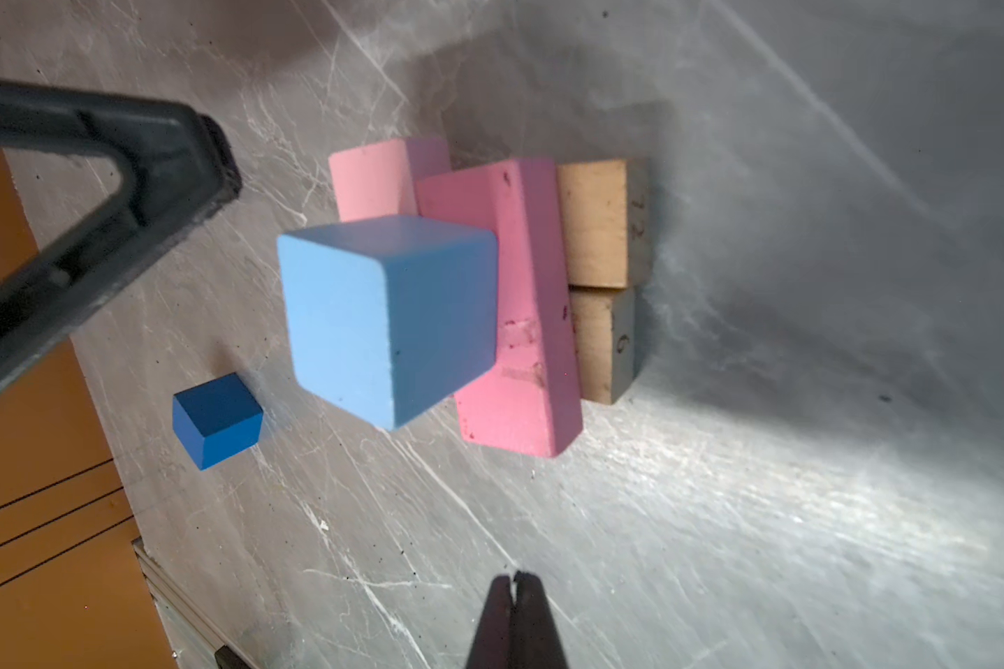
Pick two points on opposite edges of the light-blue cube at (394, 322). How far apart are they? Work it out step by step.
True size ~ 4.1 cm
Opposite edges: (288, 335), (496, 310)
Size in the image = sqrt((496 - 288)**2 + (335 - 310)**2) = 209 px
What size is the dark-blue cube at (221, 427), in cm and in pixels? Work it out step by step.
True size ~ 3.8 cm
Opposite edges: (200, 384), (234, 453)
Size in the image = sqrt((234 - 200)**2 + (453 - 384)**2) = 77 px
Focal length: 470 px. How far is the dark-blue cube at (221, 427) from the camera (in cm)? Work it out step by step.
Depth = focal length * true size / size in the image = 470 * 3.8 / 77 = 23.2 cm
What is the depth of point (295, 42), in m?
0.16
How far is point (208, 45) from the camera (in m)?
0.19
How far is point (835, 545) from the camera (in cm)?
10.4
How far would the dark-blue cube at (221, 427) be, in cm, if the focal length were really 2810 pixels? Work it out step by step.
Depth = focal length * true size / size in the image = 2810 * 3.8 / 77 = 138.7 cm
